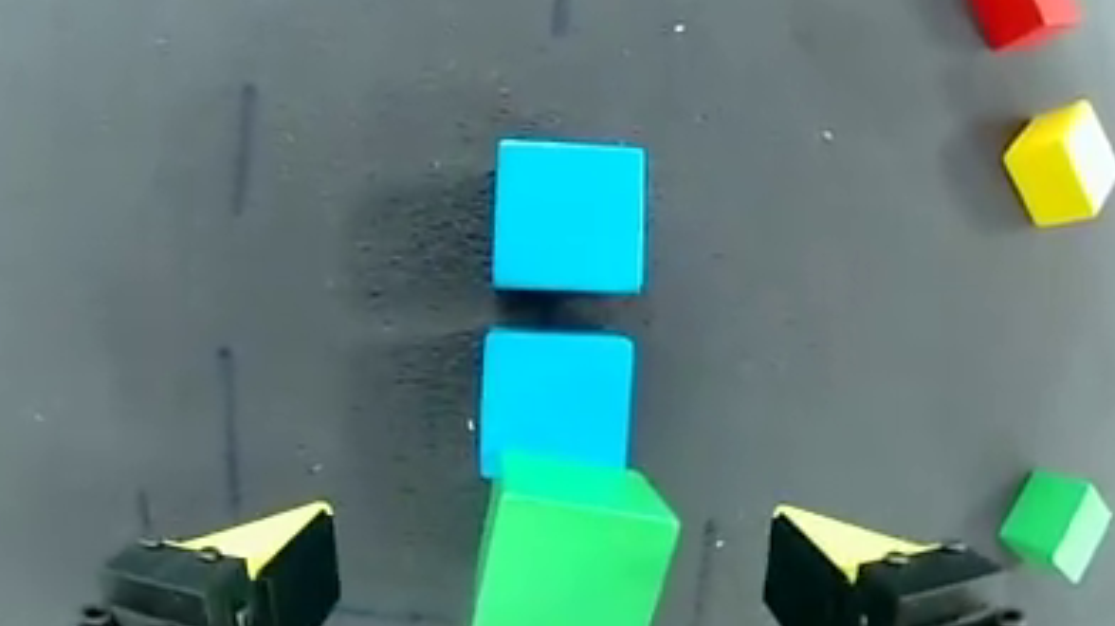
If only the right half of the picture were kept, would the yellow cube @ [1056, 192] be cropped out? no
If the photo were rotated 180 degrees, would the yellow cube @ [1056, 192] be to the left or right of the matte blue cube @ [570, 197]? left
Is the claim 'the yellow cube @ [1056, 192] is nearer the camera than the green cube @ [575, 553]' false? yes
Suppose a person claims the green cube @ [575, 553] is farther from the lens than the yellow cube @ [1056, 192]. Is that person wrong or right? wrong
